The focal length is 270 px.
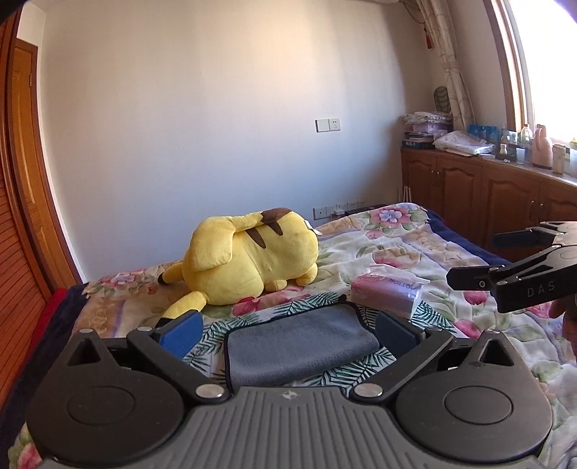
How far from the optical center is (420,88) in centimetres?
164.4

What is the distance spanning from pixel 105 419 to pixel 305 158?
1757mm

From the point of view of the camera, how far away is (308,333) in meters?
0.53

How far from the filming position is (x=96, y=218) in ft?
4.66

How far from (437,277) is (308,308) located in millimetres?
385

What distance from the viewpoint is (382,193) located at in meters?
1.91

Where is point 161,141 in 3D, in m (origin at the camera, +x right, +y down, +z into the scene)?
(-0.783, -0.652, 1.388)

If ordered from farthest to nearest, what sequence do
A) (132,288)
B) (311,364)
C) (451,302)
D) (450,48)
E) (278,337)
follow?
(450,48)
(132,288)
(451,302)
(278,337)
(311,364)

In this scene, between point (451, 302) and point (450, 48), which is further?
point (450, 48)

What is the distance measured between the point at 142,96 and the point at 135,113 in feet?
0.37

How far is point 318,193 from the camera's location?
178.9 cm

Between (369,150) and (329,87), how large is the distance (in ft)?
1.73

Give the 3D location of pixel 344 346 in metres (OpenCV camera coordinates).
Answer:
(0.097, 0.178, 0.469)

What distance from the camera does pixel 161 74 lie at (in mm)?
1221

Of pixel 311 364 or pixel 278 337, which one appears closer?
pixel 311 364

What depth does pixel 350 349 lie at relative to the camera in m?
0.46

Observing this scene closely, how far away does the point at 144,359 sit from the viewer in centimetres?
7.4

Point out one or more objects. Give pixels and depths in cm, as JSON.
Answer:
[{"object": "large yellow plush toy", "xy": [249, 258], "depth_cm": 69.7}, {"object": "dark hem", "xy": [283, 316], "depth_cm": 59.6}, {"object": "pink tissue pack", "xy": [386, 292], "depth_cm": 54.9}]
